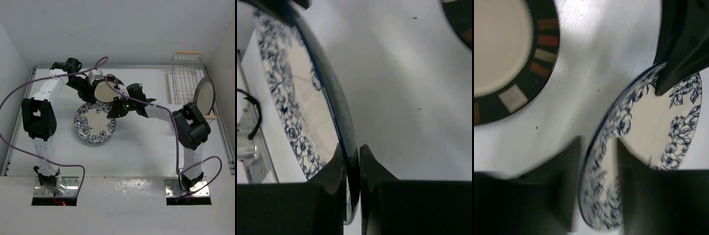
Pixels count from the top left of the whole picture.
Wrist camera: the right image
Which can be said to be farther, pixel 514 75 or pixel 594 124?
pixel 594 124

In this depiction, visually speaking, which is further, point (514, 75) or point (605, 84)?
point (605, 84)

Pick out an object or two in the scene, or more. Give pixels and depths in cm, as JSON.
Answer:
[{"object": "marked plate", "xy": [489, 44], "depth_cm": 23.7}]

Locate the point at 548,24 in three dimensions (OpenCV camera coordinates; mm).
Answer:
(-52, -112, 235)

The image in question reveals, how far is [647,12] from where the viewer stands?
0.281 m

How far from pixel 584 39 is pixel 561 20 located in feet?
0.122

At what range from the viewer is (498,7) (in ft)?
0.760

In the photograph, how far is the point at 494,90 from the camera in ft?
0.783

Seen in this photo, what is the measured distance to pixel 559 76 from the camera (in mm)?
266

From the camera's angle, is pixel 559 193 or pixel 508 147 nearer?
pixel 559 193

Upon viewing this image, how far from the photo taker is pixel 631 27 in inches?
10.99

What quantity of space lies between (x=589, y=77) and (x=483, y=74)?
0.132m

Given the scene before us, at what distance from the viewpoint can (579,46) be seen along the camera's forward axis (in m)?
0.266

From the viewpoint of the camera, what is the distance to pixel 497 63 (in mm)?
240

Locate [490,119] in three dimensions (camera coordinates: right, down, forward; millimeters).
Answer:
(-118, 3, 233)

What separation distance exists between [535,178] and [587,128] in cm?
21.3

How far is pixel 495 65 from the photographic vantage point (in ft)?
0.788

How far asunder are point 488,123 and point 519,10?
5.69 inches
